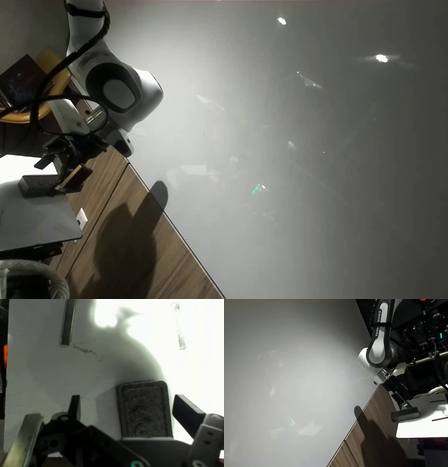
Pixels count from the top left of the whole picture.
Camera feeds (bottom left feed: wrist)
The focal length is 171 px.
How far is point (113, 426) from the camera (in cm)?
20.3
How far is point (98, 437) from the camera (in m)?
0.088
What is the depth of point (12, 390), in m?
0.207
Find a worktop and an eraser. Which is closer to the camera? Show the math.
Worktop: pixel (53, 376), depth ≈ 20.7 cm
Eraser: pixel (145, 404), depth ≈ 17.6 cm
Comparison: 17.6 < 20.7
Answer: eraser
